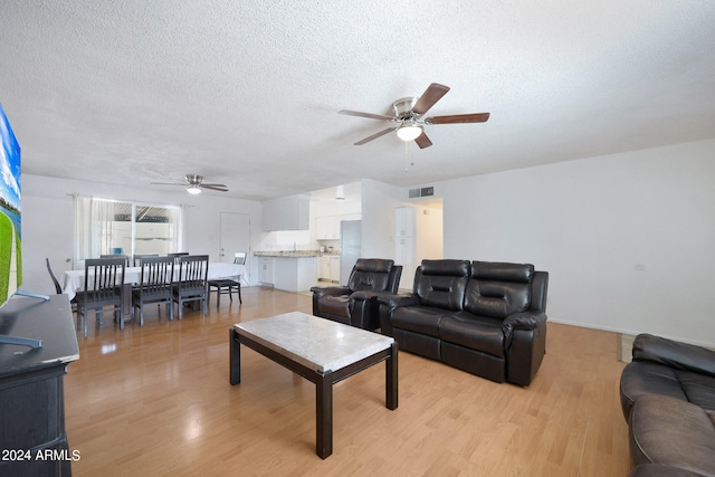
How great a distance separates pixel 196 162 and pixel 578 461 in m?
5.08

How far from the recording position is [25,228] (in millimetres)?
4953

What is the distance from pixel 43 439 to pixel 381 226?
17.0 ft

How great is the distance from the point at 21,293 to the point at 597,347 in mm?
5135

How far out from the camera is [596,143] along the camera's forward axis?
3.49 m

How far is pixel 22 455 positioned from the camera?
0.86m

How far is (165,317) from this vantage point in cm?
435

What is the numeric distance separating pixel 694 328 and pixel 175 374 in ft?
18.9

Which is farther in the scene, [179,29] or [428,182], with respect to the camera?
[428,182]

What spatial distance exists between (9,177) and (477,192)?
543cm

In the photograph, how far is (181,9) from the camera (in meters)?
1.50

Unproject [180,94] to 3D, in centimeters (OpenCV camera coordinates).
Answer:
(-145, -118, 232)

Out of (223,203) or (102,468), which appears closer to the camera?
(102,468)

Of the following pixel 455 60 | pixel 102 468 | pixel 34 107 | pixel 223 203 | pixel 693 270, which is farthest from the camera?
pixel 223 203

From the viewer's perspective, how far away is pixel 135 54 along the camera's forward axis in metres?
1.83

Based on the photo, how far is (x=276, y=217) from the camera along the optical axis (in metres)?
7.67

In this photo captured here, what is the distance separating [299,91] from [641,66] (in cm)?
245

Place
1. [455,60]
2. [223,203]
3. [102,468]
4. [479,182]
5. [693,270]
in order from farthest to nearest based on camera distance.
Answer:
1. [223,203]
2. [479,182]
3. [693,270]
4. [455,60]
5. [102,468]

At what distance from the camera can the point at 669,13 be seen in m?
1.54

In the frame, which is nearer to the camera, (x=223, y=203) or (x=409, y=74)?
(x=409, y=74)

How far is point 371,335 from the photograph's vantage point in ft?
7.10

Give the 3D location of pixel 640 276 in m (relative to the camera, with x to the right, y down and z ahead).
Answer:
(3.73, 0.50, 3.74)

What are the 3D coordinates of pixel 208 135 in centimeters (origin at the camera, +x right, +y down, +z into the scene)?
(-169, -116, 321)
